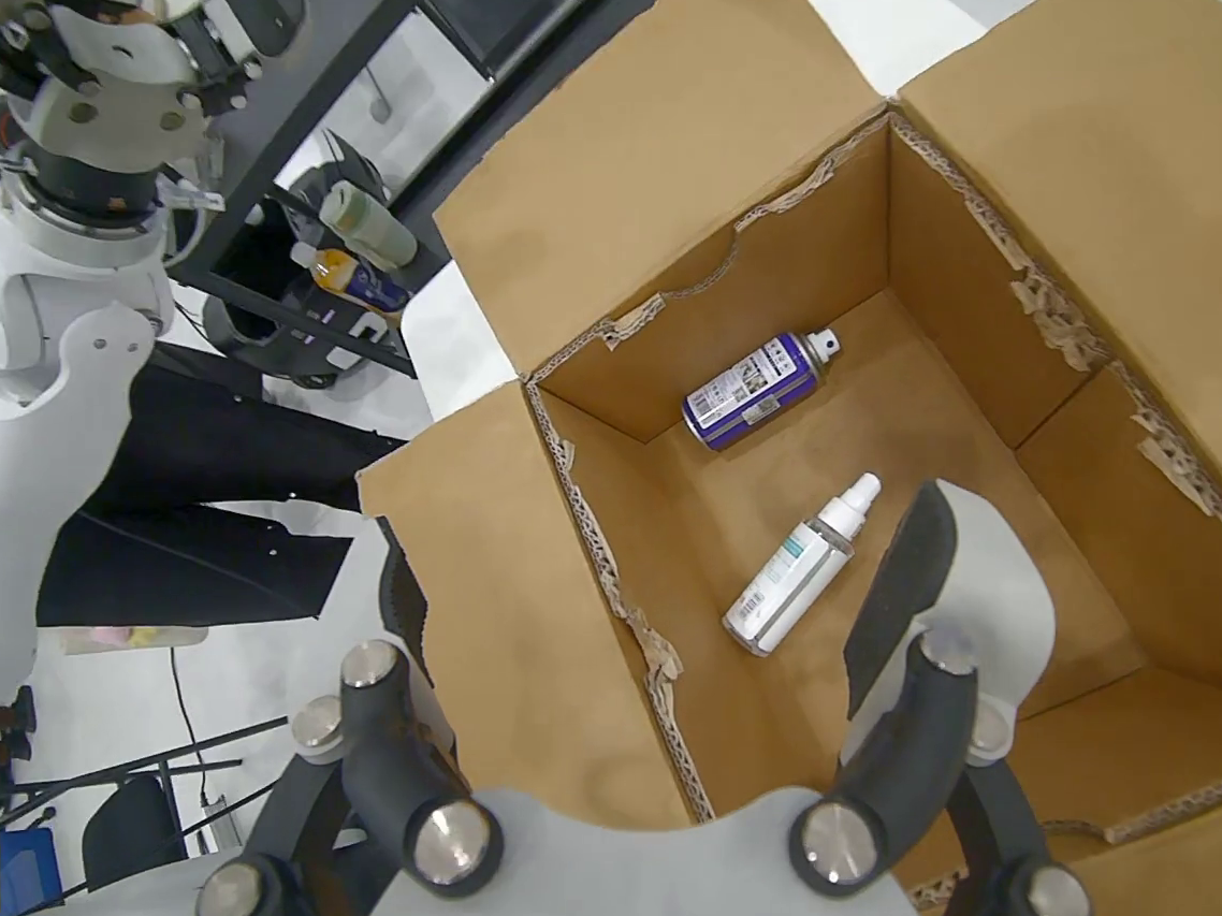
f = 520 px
Measured across, the spray can at (x=784, y=369) comes to 4.4 centimeters.
Along its longest axis, the spray can at (x=784, y=369) measures 11.9 centimeters.
For the spray can at (x=784, y=369) versus the cardboard box, closer to the camera is the cardboard box.
